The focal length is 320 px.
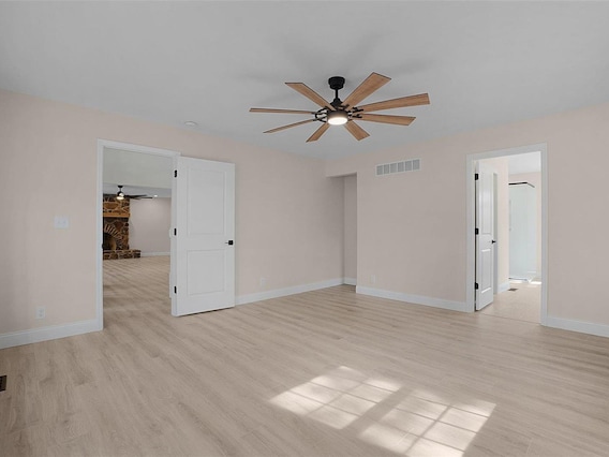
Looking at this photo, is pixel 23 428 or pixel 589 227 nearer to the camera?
pixel 23 428

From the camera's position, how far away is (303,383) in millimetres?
2496

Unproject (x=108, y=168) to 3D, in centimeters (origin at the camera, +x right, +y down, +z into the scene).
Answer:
(-457, -139, 750)

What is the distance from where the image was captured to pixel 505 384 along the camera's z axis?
96.6 inches

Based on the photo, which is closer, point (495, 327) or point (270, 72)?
point (270, 72)

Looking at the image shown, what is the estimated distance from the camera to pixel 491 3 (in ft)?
6.49

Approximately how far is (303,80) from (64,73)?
215 cm

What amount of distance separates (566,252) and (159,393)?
4.48 m

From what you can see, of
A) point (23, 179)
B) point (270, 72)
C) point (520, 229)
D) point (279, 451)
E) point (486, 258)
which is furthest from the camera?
point (520, 229)

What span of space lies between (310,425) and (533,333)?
306 centimetres

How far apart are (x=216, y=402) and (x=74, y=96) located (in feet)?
11.0

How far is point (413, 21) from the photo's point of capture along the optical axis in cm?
213

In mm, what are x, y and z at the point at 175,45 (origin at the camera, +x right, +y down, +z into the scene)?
(-975, -1380, 2424)

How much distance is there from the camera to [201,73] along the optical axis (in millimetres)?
2865

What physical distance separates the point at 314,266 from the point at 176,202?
2965 millimetres

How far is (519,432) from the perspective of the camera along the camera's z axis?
1.87m

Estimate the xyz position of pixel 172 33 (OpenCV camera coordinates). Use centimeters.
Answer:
(-94, -138, 228)

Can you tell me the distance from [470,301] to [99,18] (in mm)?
5069

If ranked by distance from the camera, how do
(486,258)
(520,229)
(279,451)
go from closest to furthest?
1. (279,451)
2. (486,258)
3. (520,229)

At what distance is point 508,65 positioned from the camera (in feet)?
8.92

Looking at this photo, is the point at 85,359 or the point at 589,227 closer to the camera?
the point at 85,359

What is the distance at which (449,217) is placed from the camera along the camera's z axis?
4.80 m

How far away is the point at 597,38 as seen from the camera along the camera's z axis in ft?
7.57
